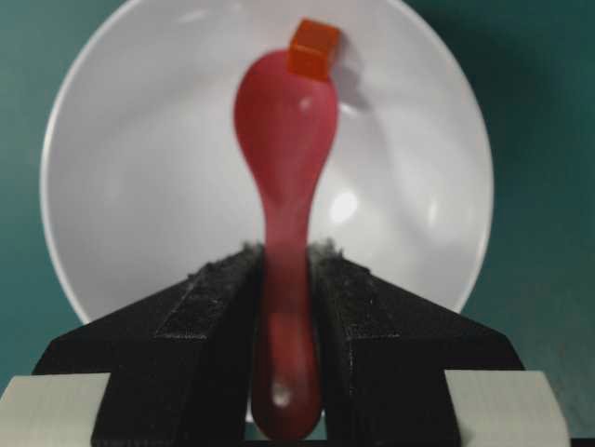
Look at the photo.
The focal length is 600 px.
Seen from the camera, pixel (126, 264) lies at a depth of 242 millimetres.
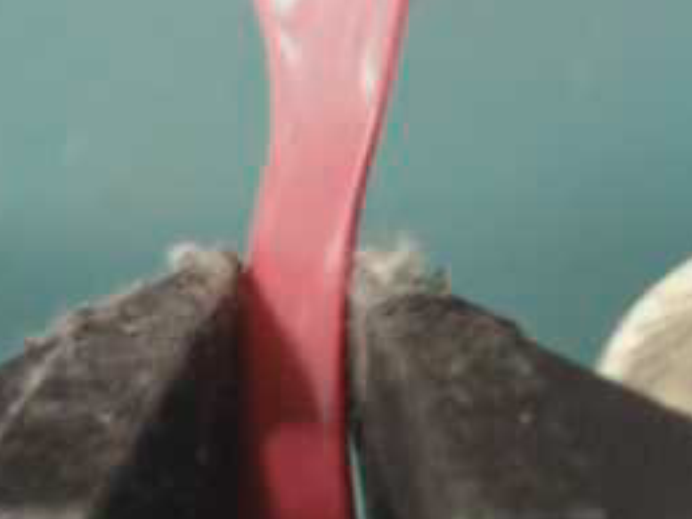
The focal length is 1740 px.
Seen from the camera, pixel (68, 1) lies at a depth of 399 millimetres.
